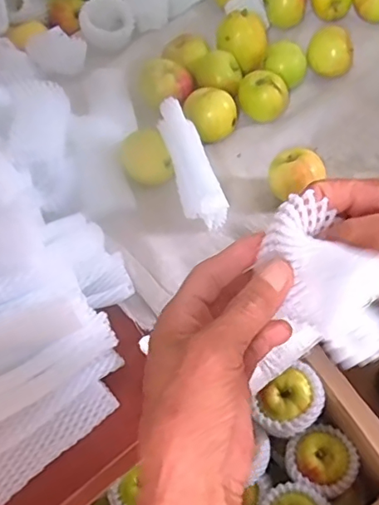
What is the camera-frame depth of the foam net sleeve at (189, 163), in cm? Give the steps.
Edges: (162, 101), (216, 229)
True size parallel to the image plane ~ 14.7 cm
Size in pixels = sqrt((216 - 162)**2 + (229 - 101)**2) = 139 px
Focal length ~ 530 px
Depth = focal length * true size / size in pixels = 530 * 14.7 / 139 = 56.1 cm
